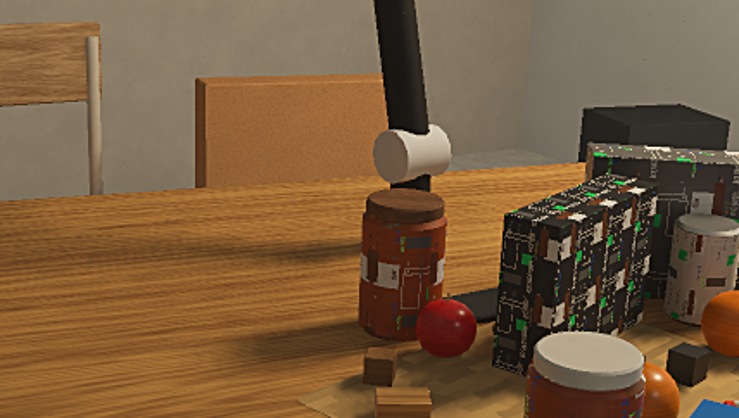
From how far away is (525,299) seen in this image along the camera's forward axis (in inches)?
44.98

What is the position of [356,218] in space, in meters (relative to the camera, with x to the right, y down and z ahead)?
(-0.017, 0.013, 1.639)

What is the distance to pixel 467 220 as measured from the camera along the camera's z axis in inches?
65.11

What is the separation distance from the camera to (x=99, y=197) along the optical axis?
1.677 metres

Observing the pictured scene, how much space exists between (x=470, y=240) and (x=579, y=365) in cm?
69.5

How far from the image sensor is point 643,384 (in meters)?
0.892

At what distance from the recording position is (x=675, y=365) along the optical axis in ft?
3.792

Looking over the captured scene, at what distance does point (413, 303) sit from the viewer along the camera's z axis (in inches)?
48.03

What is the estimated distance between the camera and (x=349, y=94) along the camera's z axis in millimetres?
2760

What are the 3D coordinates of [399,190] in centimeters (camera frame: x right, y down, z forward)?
(3.1, -1.9, 125.8)

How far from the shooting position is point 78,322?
125.5 cm
